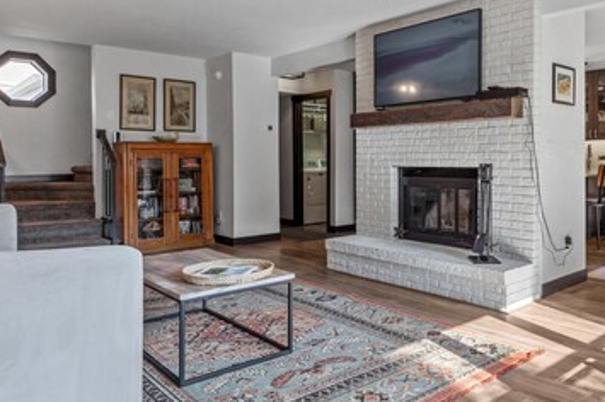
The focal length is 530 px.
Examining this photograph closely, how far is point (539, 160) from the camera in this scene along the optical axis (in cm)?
367

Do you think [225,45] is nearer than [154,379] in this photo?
No

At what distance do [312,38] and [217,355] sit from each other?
3712mm

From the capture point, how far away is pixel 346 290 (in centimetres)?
425

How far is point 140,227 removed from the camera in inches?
251

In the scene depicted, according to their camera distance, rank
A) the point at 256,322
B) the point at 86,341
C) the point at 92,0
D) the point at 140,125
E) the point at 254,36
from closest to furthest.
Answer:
the point at 86,341, the point at 256,322, the point at 92,0, the point at 254,36, the point at 140,125

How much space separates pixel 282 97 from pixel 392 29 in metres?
3.71

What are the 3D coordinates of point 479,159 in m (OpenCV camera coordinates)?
(1.42, -0.33, 4.03)

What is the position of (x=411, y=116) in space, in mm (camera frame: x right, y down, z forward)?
(948, -733, 4424)

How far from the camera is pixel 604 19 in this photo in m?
4.29

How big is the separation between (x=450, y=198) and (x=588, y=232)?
10.0 feet

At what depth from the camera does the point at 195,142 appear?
6.88 m

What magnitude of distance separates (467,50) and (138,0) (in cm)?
270

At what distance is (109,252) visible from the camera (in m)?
1.75

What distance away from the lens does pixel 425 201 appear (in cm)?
461

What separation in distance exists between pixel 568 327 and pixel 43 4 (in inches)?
187

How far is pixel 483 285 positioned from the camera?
144 inches

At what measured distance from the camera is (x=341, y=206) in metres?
7.40

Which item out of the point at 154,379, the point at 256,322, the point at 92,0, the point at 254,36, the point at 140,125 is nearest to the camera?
the point at 154,379

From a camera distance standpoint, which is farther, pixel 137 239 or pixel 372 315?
pixel 137 239

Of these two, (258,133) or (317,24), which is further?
(258,133)

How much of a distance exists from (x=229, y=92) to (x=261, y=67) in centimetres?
53

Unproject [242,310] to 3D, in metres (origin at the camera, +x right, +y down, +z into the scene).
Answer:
(-0.38, 0.74, 3.79)
